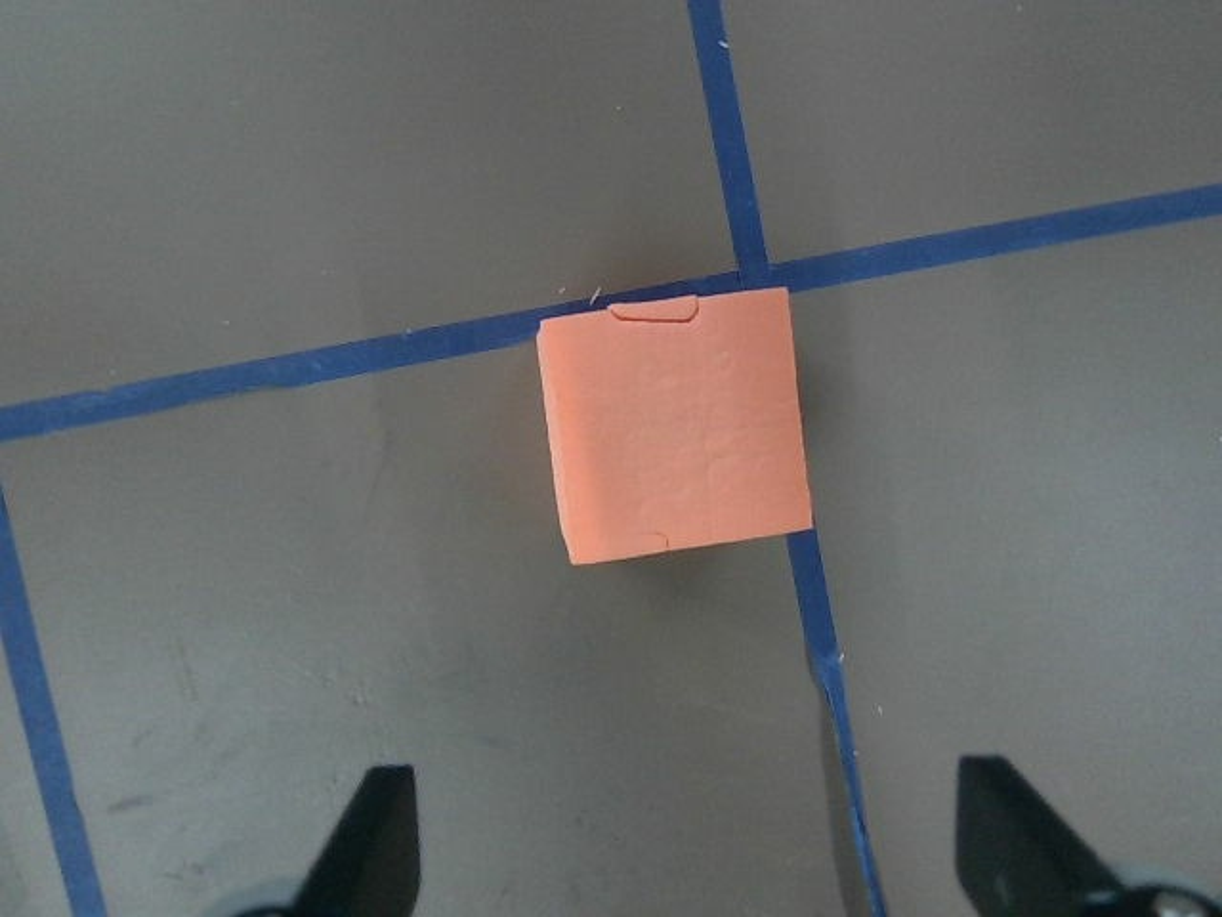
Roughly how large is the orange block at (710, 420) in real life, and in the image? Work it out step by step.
Real span ~ 6.1 cm
Opposite edges: (550, 440), (799, 410)
Apparent span = sqrt((799 - 550)**2 + (440 - 410)**2) = 251 px
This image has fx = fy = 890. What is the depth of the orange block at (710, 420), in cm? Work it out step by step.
Depth = focal length * real span / apparent span = 890 * 6.1 / 251 = 21.6 cm
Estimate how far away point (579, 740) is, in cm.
27.8
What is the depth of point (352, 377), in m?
0.263
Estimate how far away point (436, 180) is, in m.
0.261
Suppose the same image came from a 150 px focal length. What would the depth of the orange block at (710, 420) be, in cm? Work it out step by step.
Depth = focal length * real span / apparent span = 150 * 6.1 / 251 = 3.6 cm
